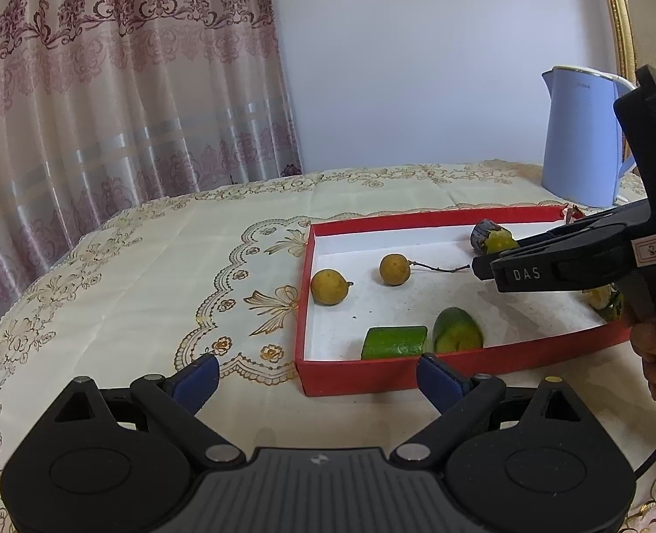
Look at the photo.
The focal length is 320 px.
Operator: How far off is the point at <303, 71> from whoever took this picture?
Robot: 114.9 cm
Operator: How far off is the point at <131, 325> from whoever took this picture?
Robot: 27.7 cm
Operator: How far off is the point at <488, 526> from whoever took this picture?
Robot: 3.6 cm
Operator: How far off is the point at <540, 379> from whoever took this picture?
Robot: 17.2 cm
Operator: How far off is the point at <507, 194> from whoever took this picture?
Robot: 45.8 cm
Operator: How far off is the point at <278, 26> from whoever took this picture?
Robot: 106.2 cm
